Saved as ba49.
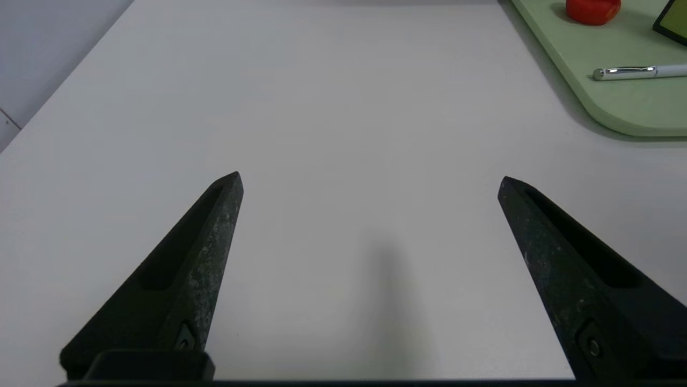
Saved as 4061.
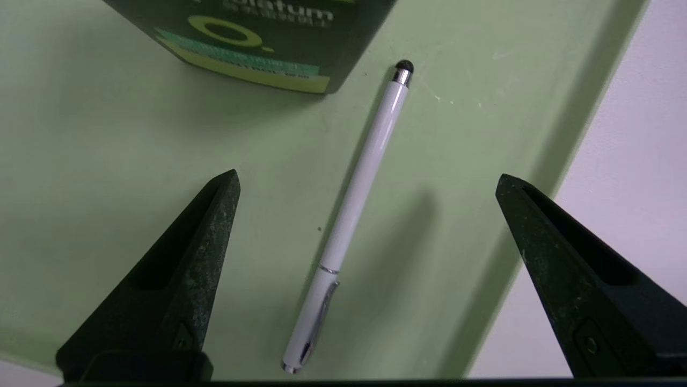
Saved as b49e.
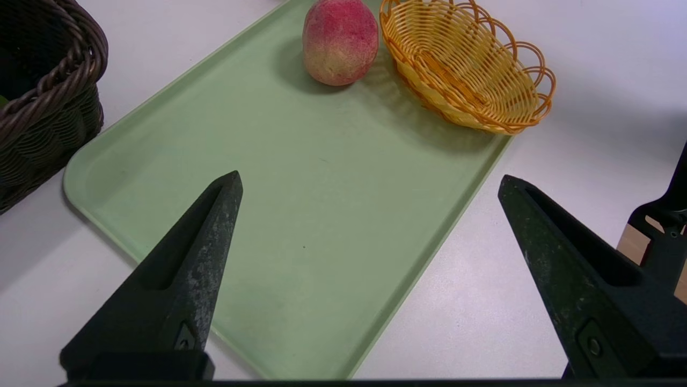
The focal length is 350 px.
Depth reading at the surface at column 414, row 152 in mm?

327

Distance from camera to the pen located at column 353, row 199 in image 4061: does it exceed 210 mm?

No.

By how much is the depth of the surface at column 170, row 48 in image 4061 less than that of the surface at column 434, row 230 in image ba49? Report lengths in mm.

92

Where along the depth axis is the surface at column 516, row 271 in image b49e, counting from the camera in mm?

304

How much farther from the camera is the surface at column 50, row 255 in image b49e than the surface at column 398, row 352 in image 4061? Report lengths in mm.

90

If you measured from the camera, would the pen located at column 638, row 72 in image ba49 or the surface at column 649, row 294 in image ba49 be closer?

surface at column 649, row 294 in image ba49

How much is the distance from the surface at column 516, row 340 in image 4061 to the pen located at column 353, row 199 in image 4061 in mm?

109

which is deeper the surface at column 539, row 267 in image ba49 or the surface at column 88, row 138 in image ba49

surface at column 88, row 138 in image ba49

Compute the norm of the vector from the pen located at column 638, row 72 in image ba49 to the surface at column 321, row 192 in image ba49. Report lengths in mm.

278

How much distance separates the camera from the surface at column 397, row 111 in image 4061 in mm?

146

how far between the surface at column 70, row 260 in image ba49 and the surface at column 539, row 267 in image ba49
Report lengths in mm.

229

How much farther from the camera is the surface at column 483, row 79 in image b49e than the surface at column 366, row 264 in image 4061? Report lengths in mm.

199

